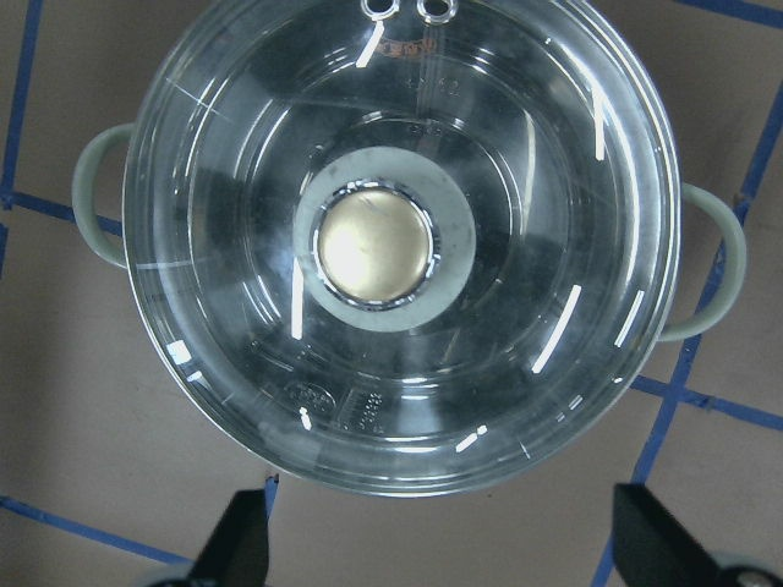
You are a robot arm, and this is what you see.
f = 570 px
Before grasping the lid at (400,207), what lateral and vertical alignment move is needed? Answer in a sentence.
Translate 10 millimeters to the left and 85 millimeters up.
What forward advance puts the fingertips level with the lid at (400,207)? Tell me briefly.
38 millimeters along the approach axis.
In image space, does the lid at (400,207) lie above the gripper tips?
Yes.
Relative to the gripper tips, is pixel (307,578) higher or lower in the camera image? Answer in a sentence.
In the camera image, pixel (307,578) appears lower than the gripper tips.
